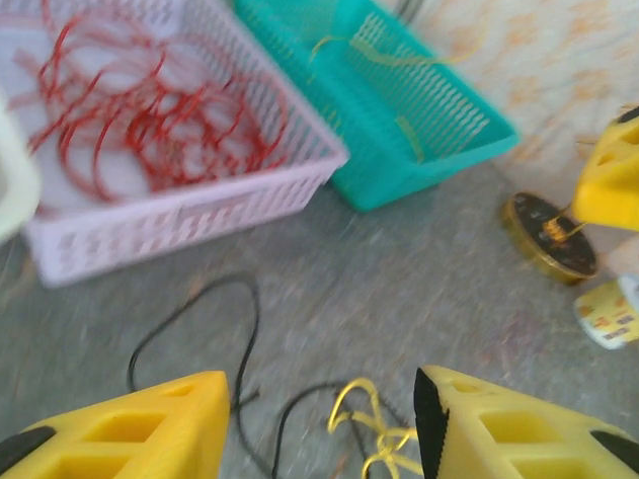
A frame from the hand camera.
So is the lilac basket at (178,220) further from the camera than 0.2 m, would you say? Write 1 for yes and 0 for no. 1
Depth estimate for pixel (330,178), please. 0.455 m.
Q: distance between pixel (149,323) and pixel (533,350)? 0.387 m.
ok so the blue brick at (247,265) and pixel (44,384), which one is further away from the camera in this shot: This photo doesn't show any blue brick.
